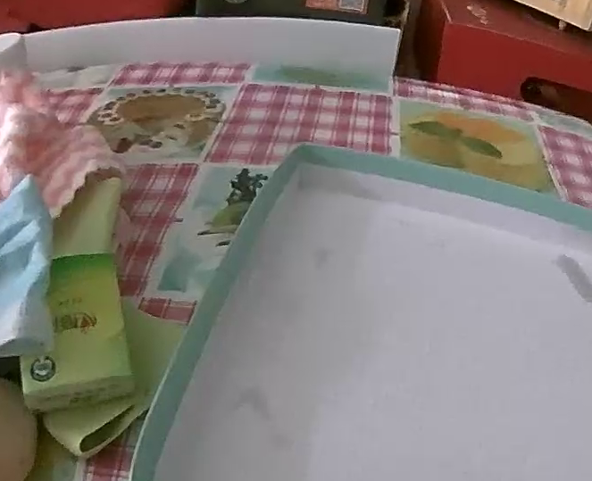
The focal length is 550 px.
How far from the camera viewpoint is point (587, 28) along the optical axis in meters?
0.56

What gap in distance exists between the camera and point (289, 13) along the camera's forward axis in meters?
0.52

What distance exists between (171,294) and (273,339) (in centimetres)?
6.2

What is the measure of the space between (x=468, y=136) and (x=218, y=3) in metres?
0.28

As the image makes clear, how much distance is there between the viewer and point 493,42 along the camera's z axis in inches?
21.08

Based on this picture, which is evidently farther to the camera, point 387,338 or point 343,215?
point 343,215

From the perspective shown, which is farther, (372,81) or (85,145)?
(372,81)

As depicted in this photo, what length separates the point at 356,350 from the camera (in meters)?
0.24

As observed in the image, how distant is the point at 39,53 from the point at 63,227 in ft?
1.29

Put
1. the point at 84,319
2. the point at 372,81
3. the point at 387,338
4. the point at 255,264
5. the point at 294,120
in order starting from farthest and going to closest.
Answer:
the point at 372,81, the point at 294,120, the point at 255,264, the point at 387,338, the point at 84,319

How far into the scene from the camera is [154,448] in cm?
19.2

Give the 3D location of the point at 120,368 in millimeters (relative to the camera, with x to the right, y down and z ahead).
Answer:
(-71, 47, 210)

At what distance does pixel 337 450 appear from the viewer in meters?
0.20

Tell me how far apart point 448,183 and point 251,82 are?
0.721ft

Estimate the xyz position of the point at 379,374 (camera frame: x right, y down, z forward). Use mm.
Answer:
(37, 58, 233)

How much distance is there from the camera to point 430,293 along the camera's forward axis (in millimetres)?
273

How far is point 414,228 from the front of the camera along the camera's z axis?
1.029 ft
